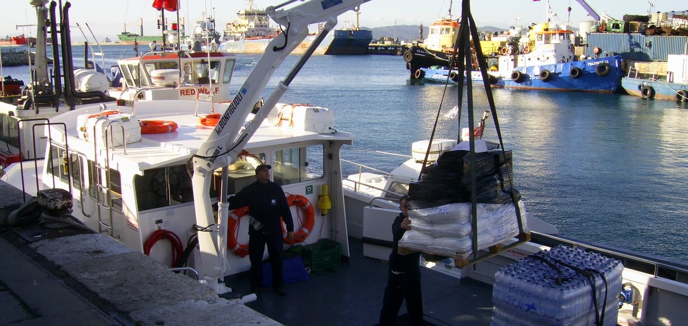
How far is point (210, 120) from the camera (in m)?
8.484
